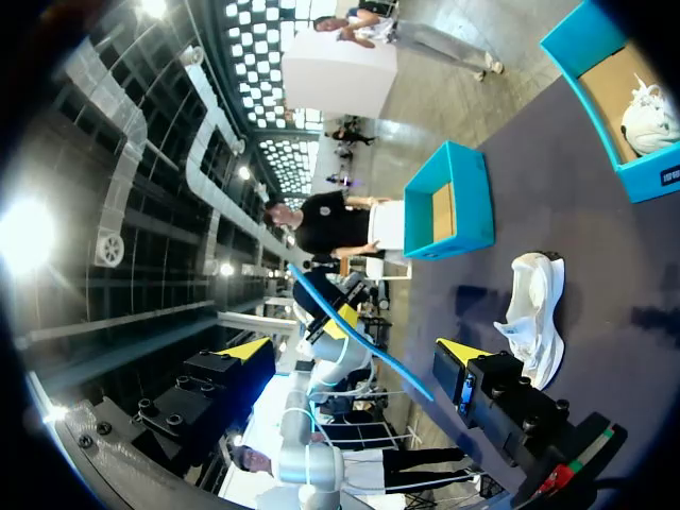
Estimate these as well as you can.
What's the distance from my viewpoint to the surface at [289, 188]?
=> 7763 mm
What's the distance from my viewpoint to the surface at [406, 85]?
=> 3397 mm
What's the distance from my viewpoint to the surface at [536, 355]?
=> 271 mm
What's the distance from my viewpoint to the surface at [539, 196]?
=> 366 mm
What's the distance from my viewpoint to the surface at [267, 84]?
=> 4449 mm
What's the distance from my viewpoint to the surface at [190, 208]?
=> 4564 mm
